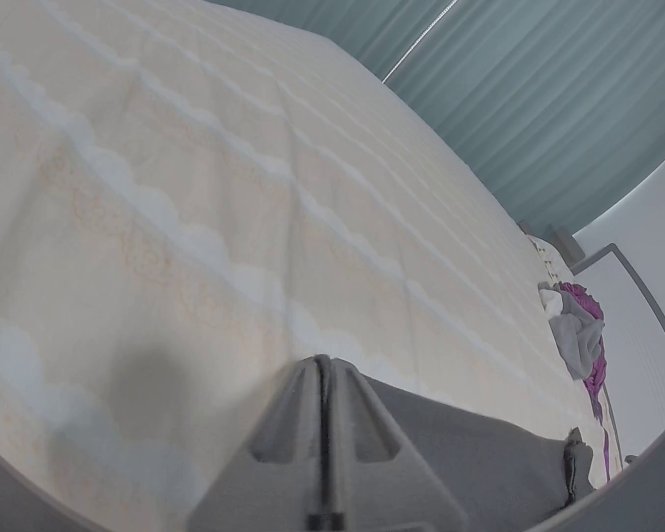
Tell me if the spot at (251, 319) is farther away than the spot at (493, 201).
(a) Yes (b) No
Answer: b
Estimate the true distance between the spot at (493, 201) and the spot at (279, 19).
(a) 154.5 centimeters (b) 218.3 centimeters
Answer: a
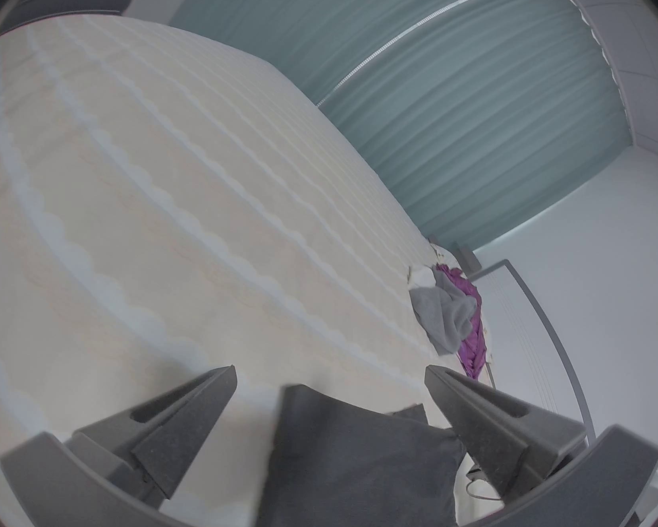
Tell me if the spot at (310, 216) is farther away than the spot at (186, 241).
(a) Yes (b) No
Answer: a
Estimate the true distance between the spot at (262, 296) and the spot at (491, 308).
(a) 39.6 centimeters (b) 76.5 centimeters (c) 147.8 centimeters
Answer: c
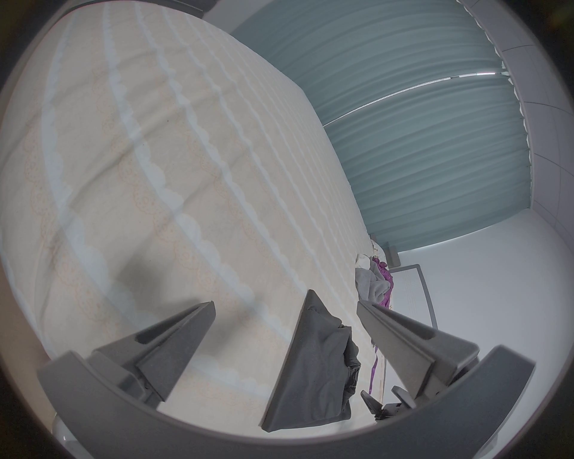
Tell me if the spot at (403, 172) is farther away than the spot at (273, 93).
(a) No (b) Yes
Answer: b
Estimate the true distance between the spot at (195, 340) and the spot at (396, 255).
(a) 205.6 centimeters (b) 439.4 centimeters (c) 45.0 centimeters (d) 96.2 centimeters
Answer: a
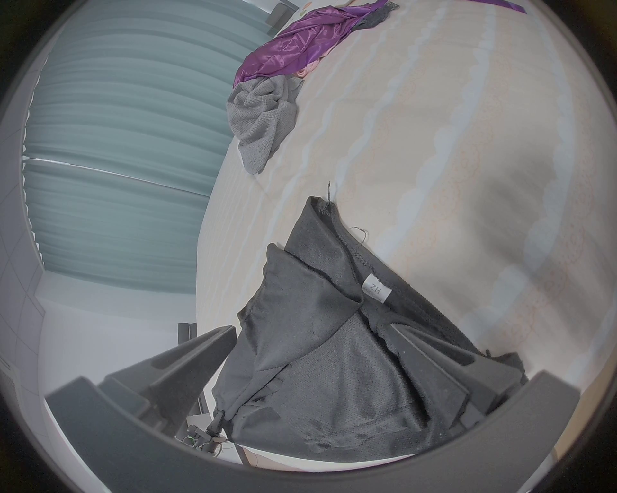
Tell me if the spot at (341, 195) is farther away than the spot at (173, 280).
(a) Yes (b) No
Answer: b
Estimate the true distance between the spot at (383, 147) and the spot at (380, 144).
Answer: 0.5 centimeters.
